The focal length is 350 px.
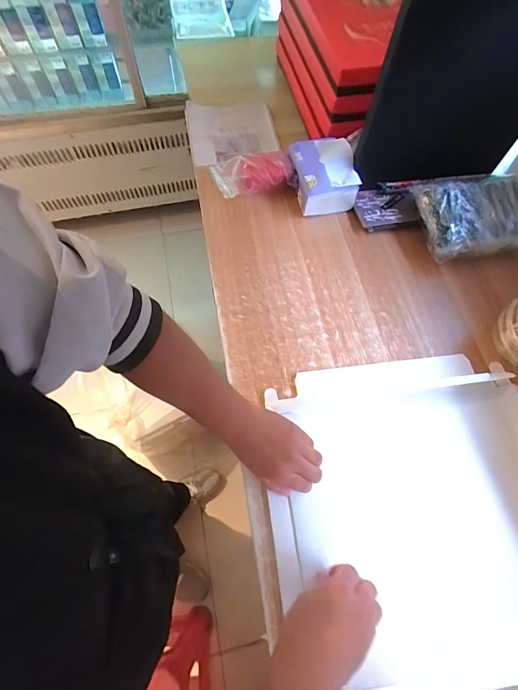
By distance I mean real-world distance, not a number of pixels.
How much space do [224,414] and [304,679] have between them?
23.1 centimetres

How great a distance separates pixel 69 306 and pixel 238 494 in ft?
3.501

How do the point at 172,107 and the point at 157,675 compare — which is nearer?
the point at 157,675

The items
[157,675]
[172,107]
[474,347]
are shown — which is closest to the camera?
[474,347]

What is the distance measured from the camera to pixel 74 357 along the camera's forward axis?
248 millimetres

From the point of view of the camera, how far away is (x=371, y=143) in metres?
0.569

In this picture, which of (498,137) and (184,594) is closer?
(498,137)

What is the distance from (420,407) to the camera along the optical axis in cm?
50.8

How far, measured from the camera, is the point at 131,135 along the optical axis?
1170mm

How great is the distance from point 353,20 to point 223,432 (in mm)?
891

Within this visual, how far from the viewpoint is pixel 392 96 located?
19.78 inches

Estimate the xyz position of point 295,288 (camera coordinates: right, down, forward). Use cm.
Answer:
(6.2, -9.7, 58.6)

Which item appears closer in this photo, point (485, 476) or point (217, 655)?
point (485, 476)

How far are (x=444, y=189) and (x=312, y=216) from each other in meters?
0.222

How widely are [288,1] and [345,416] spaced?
1.026 meters

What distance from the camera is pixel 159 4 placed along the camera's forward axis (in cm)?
115.8

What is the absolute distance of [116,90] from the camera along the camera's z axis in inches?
50.67

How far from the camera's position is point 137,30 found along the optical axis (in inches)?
48.12

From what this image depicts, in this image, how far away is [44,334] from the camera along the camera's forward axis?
0.760 feet

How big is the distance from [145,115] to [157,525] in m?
1.223

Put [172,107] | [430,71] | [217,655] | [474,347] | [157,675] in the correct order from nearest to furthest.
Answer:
1. [430,71]
2. [474,347]
3. [157,675]
4. [217,655]
5. [172,107]

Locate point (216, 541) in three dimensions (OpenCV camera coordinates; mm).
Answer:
(-139, 645, 1134)

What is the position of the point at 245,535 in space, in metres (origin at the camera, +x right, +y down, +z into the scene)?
(-0.045, 0.622, 1.129)
